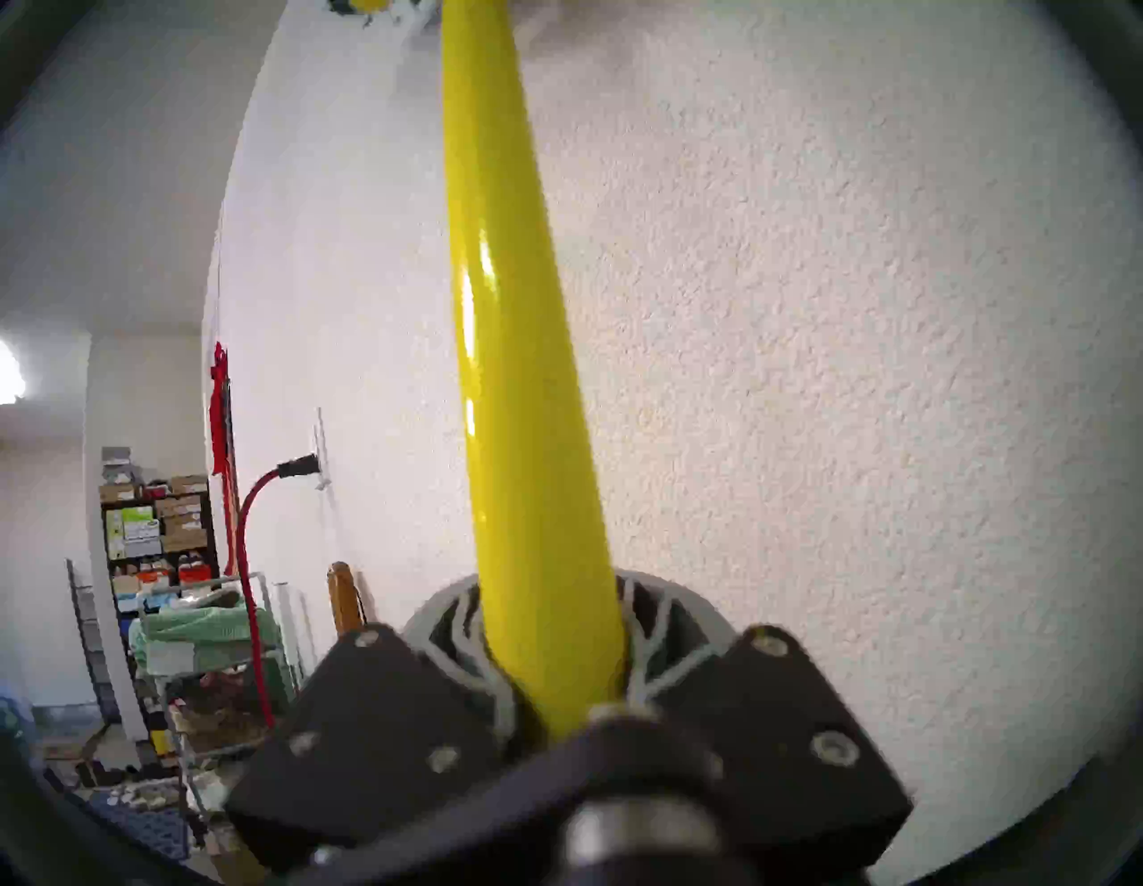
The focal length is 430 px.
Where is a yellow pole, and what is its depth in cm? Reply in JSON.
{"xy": [553, 623], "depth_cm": 7.5}
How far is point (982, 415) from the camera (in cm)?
12.9
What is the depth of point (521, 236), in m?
0.10
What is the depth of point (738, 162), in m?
0.19
